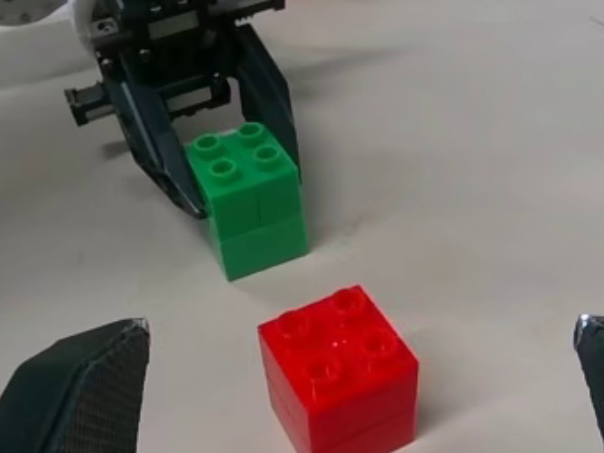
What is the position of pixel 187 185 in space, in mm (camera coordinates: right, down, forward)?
(-39, -14, 241)

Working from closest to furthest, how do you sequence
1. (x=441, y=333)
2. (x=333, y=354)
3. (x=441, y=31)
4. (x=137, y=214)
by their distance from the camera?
1. (x=333, y=354)
2. (x=441, y=333)
3. (x=137, y=214)
4. (x=441, y=31)

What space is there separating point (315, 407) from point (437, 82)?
0.674 ft

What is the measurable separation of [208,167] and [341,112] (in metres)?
0.103

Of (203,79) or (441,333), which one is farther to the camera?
(203,79)

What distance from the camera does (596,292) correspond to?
22.6cm

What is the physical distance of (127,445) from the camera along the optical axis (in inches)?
3.53

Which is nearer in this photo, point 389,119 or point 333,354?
point 333,354

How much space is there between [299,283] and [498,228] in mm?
75

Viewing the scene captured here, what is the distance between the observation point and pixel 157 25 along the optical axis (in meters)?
0.263

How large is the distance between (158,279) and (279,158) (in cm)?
6.1

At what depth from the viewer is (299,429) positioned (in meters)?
0.176

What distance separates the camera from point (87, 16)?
0.270 m

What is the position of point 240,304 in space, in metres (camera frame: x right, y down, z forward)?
(-0.020, 0.026, 0.233)

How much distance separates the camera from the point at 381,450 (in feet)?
0.608

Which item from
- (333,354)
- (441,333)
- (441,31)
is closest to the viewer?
(333,354)

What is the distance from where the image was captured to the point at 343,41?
1.182 feet

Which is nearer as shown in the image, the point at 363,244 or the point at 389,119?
the point at 363,244

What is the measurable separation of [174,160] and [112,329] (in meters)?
0.159

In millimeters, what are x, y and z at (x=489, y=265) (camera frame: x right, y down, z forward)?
(63, 13, 239)

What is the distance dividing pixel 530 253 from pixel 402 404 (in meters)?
0.093

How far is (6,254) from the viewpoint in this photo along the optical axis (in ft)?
0.845

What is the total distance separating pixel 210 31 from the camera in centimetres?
27.6
